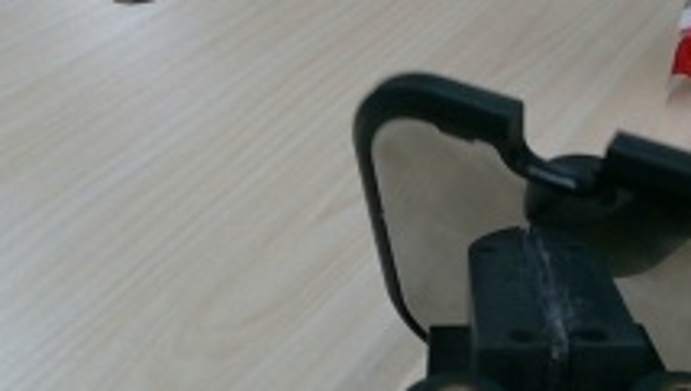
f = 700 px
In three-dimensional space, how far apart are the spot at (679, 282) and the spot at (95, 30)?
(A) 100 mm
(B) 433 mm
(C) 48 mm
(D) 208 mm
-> (B) 433 mm
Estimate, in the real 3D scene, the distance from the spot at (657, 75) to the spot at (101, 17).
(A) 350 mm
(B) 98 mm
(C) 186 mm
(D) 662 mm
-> (A) 350 mm
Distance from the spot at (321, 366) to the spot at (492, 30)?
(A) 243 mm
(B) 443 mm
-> (A) 243 mm
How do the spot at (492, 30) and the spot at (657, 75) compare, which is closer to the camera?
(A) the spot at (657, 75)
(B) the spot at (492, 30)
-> (A) the spot at (657, 75)
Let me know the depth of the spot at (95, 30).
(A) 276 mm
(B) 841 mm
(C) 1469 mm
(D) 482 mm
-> (D) 482 mm
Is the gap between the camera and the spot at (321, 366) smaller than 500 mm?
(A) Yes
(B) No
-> (A) Yes
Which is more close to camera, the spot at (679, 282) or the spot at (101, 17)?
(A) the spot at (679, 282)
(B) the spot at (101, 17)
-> (A) the spot at (679, 282)
